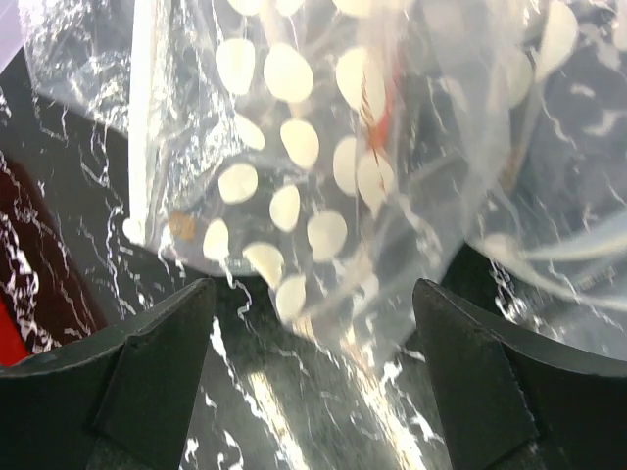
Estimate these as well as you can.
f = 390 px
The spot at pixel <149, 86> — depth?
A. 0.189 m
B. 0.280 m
B. 0.280 m
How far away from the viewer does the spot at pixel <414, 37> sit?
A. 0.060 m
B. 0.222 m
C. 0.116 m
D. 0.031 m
B. 0.222 m
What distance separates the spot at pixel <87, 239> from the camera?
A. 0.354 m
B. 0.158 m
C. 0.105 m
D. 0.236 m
A. 0.354 m
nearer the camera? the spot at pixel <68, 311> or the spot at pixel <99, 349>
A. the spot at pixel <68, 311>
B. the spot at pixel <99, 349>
B. the spot at pixel <99, 349>
